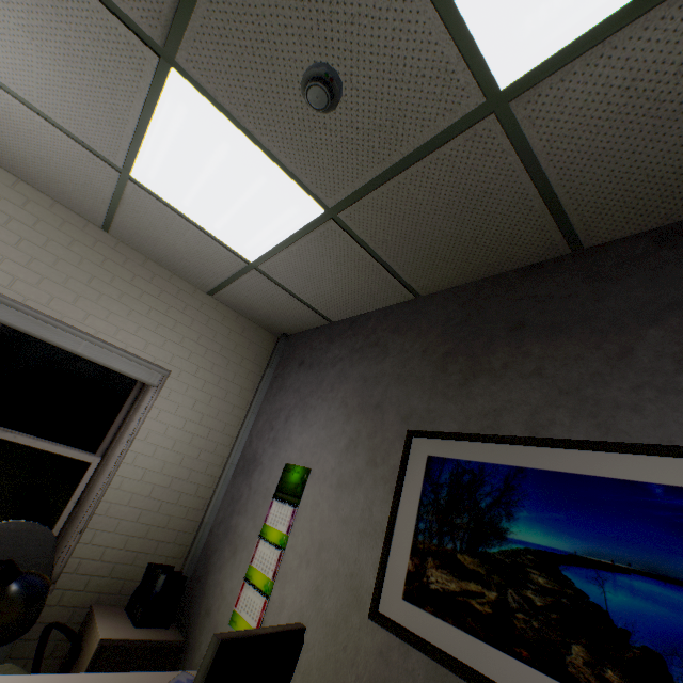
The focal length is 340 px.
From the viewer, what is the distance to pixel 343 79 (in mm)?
1374

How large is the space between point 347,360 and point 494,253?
133 centimetres

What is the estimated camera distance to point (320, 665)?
65.0 inches

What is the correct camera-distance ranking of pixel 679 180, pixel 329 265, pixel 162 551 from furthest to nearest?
pixel 162 551 > pixel 329 265 > pixel 679 180

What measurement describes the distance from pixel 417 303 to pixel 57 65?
238cm

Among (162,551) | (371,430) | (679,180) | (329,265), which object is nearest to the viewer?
(679,180)

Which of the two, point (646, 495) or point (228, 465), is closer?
point (646, 495)

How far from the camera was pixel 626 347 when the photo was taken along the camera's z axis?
54.6 inches

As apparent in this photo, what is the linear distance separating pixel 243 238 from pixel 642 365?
237 cm

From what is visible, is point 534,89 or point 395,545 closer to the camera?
point 534,89

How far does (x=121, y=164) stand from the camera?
7.16 feet

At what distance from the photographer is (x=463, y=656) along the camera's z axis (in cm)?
126

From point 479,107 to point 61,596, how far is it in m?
3.95

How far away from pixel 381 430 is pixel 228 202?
68.8 inches

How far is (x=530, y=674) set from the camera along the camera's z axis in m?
1.11

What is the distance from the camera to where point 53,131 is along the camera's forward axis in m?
2.10

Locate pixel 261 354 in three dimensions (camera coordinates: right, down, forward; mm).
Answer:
(-890, 149, 3824)

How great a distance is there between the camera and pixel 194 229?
2572 millimetres

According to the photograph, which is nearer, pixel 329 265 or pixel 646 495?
pixel 646 495

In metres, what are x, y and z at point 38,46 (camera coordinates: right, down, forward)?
(-1.44, -1.41, 1.63)

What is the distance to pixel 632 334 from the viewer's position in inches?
54.9

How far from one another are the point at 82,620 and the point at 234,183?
3322 mm

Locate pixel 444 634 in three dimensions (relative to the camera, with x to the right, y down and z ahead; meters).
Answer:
(0.40, 1.15, 1.34)
